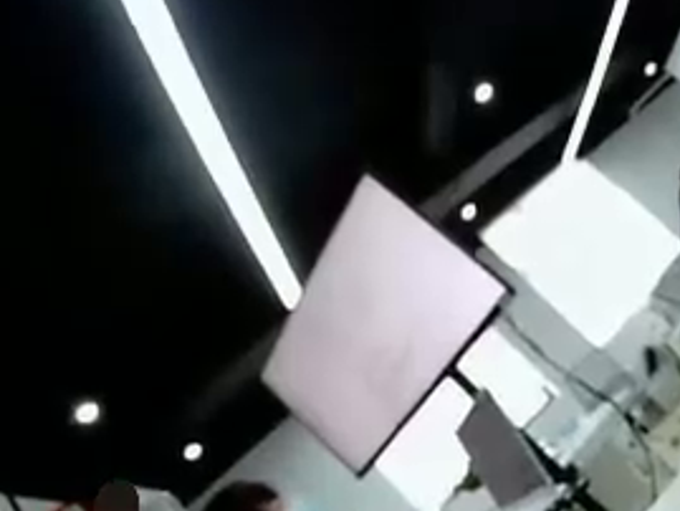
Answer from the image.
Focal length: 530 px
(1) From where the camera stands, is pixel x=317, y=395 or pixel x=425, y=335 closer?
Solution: Pretty sure it's pixel x=425, y=335.
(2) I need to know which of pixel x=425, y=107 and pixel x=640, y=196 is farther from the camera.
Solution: My answer is pixel x=640, y=196.
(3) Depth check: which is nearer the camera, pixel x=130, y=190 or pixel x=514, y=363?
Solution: It looks like pixel x=130, y=190 is nearer.
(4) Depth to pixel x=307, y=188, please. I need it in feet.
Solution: That's 11.1 feet.
